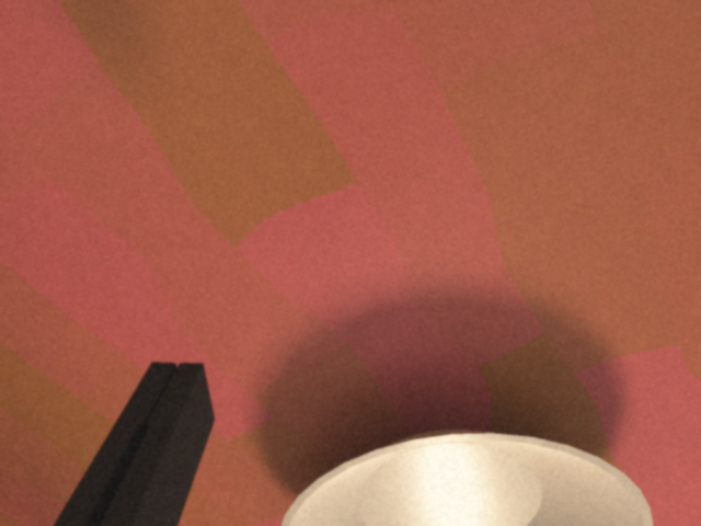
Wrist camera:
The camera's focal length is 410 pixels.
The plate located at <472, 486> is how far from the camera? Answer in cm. 17.1
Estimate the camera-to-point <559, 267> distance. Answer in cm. 12.6
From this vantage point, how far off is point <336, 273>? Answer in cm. 12.8
